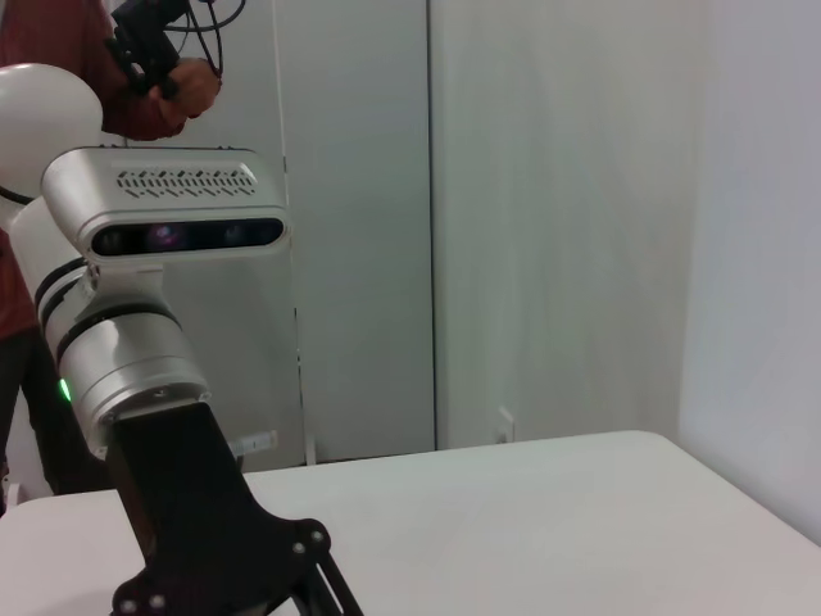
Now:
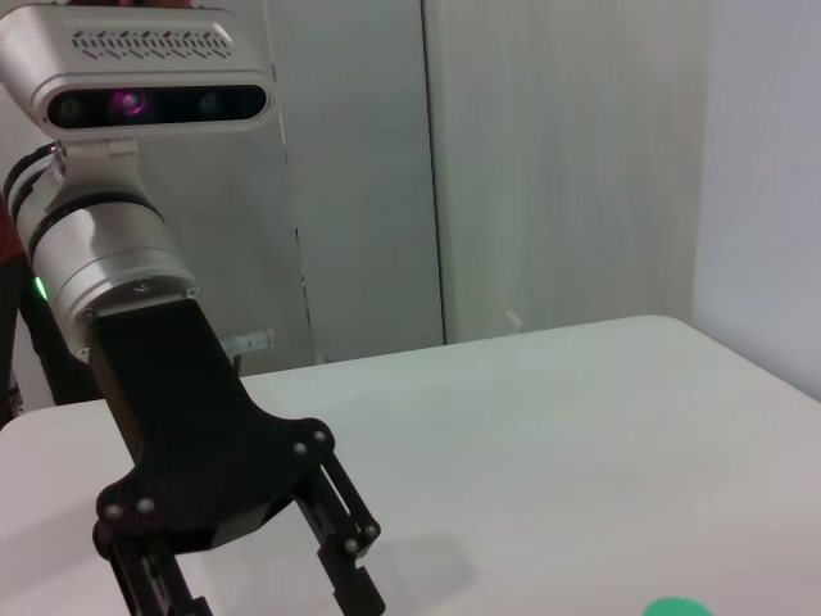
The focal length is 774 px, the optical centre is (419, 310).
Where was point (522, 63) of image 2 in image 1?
[522, 175]
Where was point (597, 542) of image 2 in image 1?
out of view
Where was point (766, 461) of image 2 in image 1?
[742, 584]
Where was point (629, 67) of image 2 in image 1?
[621, 189]
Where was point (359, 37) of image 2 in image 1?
[369, 140]
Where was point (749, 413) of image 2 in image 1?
[728, 534]
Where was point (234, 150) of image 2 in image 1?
hidden
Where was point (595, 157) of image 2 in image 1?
[589, 268]
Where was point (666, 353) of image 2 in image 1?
[651, 468]
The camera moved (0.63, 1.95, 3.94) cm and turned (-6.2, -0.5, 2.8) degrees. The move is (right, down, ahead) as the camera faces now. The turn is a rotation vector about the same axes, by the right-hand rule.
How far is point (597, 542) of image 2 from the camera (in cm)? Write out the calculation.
Match in image 1: out of view, so can't triangulate
Depth ≈ 46.8 cm
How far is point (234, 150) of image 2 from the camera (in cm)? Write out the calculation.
Match in image 1: hidden, so can't triangulate
Depth ≈ 200.3 cm
